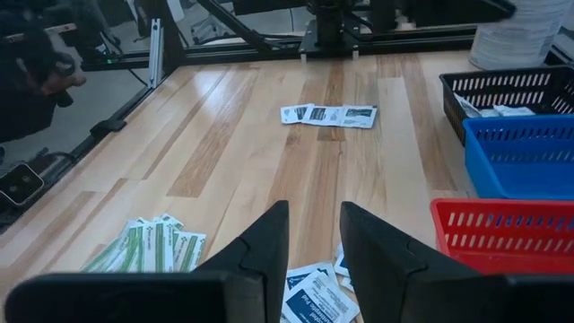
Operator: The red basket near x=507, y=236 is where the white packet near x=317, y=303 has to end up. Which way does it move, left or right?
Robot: Right
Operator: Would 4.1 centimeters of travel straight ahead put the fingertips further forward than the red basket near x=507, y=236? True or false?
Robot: False
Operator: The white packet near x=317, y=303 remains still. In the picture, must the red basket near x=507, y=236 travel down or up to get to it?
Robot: Down
